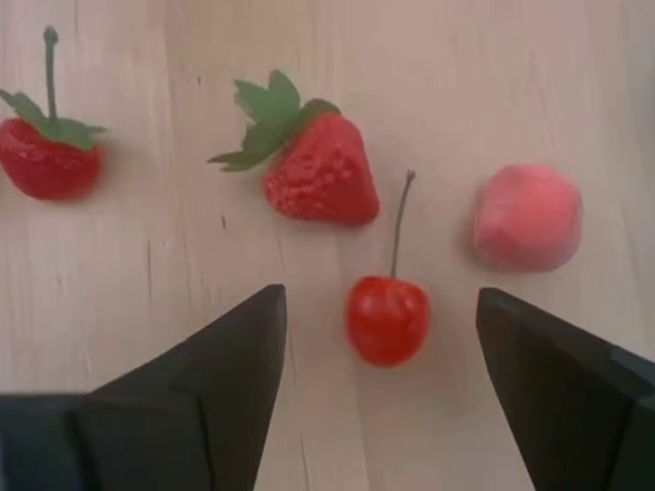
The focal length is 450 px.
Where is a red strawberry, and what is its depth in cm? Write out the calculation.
Pixel: (319, 188)
Edge pixels: (272, 205), (333, 105)
Span in the image = √((333 − 272)² + (205 − 105)²) = 117 px
True span ≈ 3.2 cm
Distance = focal length × true span ÷ span in the image = 450 × 3.2 ÷ 117 = 12.3 cm
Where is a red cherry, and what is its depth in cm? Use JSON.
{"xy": [389, 304], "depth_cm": 11.7}
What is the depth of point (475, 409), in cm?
13.5
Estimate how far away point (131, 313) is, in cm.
13.4
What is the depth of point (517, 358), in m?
0.087
